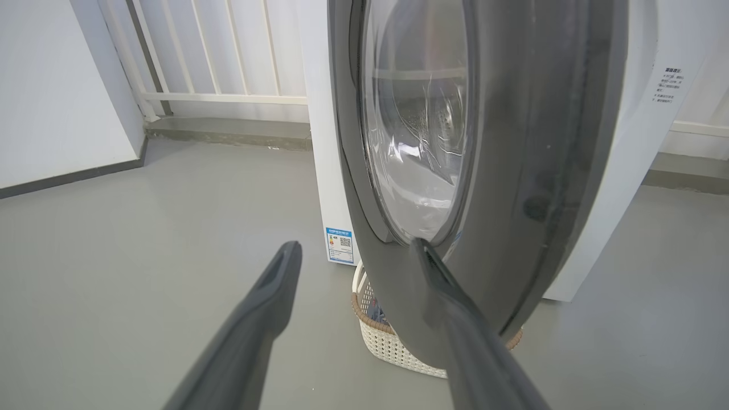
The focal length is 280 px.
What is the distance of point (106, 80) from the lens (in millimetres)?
1192

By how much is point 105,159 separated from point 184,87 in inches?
20.56

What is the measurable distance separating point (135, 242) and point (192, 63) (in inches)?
38.30

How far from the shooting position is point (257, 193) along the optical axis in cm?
108.8

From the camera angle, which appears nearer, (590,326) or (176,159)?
(590,326)

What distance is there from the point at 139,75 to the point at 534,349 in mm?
2076

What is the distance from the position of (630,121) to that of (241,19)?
139.3 centimetres

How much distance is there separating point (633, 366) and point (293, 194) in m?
1.018

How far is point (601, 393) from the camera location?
465 millimetres

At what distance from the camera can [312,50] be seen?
46.4 centimetres

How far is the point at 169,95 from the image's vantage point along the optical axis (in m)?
1.499

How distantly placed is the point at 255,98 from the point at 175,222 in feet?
2.423

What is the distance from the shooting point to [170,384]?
1.611 ft

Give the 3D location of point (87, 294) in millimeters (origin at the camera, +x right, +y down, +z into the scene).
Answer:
(-696, 239, 684)

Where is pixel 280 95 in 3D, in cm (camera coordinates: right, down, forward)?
(-39.5, -49.9, 134.9)

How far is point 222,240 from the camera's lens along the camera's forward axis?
84.9 centimetres

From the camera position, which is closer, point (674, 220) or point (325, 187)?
point (325, 187)

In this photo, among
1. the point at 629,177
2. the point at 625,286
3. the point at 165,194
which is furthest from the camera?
the point at 165,194

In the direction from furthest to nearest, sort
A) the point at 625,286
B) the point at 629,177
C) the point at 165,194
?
1. the point at 165,194
2. the point at 625,286
3. the point at 629,177

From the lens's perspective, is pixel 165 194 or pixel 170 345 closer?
pixel 170 345

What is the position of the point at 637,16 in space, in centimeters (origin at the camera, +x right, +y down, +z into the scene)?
(36.4, -24.4, 34.6)

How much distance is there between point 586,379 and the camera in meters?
0.487

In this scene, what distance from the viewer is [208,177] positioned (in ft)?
3.979
